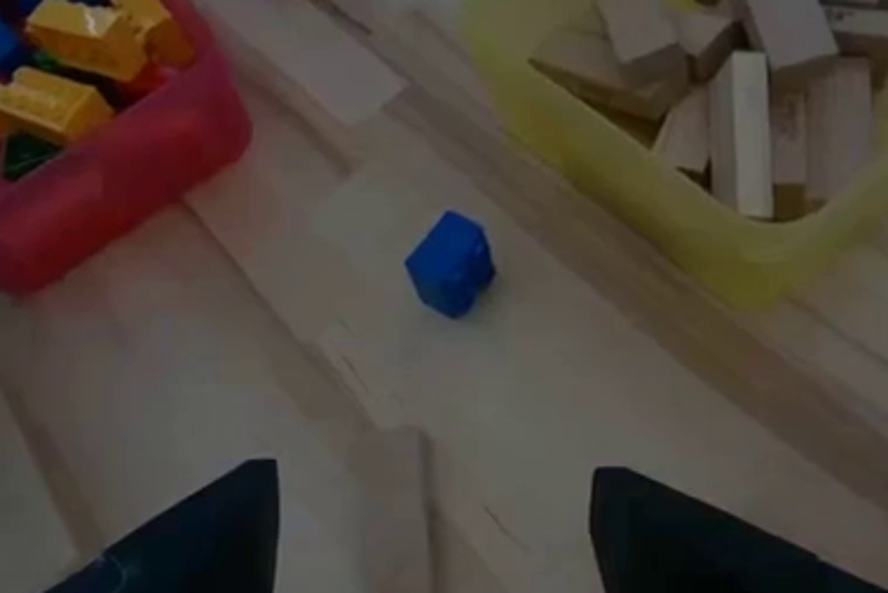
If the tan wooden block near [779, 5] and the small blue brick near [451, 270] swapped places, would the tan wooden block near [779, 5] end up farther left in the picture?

Yes

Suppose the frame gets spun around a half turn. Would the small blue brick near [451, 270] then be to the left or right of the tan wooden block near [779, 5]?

Right

